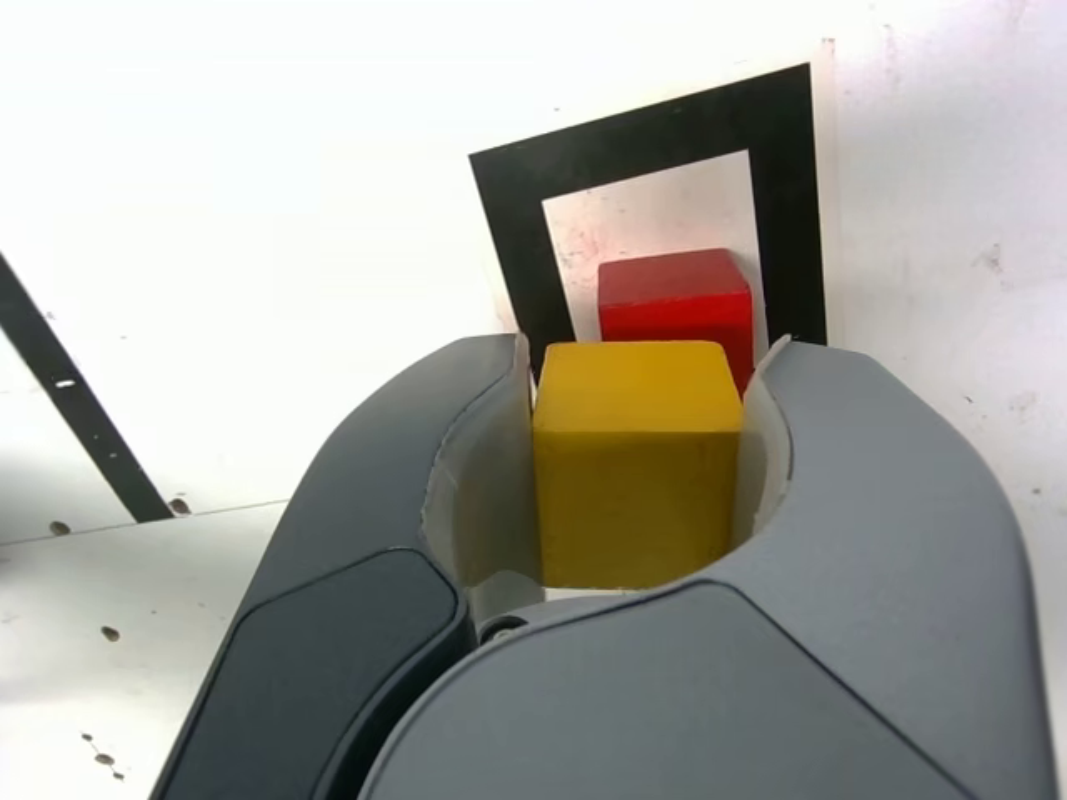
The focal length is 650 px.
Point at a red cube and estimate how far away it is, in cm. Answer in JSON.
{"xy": [676, 295], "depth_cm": 16.6}
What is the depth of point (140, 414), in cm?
25.2
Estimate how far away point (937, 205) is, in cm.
18.7
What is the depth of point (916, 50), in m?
0.169
